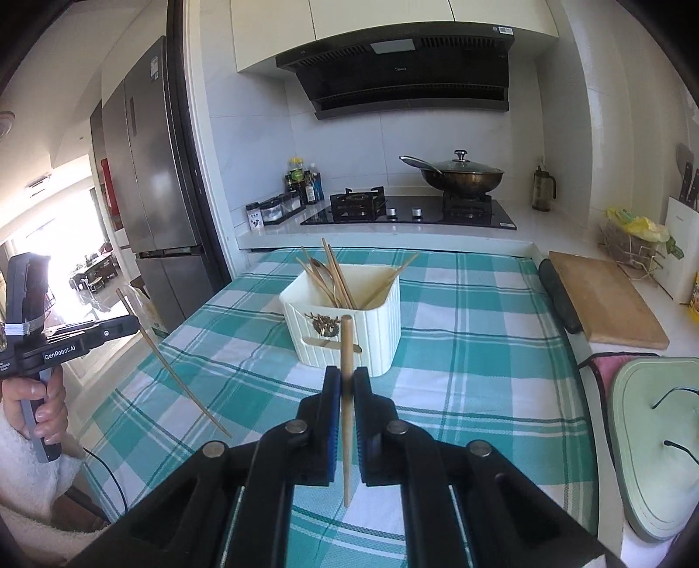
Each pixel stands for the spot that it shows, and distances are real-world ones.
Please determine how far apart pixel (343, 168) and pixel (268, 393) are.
1194 millimetres
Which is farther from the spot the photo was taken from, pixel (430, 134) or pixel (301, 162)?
pixel (301, 162)
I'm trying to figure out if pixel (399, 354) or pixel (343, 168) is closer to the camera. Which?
pixel (399, 354)
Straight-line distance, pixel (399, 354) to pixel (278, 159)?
1145 millimetres
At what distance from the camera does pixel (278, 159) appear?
1157 millimetres
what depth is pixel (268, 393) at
396 millimetres
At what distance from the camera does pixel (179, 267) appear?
1151 millimetres
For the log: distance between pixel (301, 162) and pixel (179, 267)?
821 millimetres
